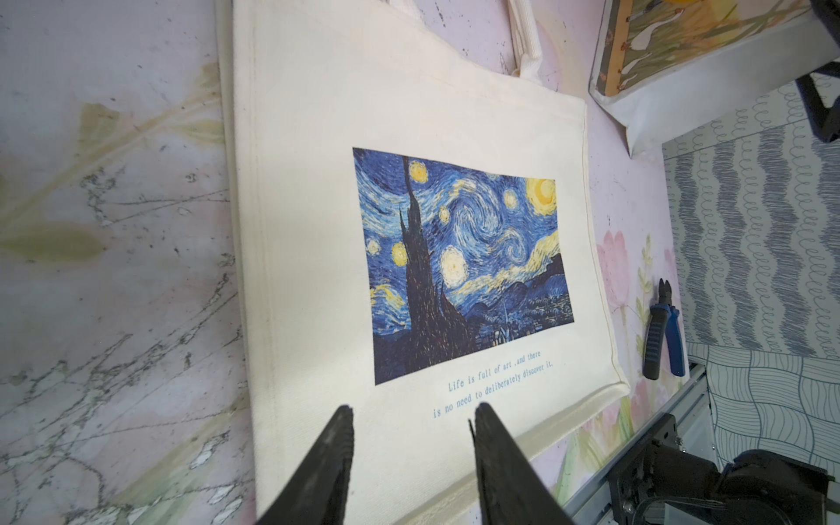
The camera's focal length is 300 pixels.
end effector to the canvas bag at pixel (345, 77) axial (centimeters)	16.2
end effector centering move for the canvas bag (centimeters; use signs: + is right and down)	(-4.5, -9.8)
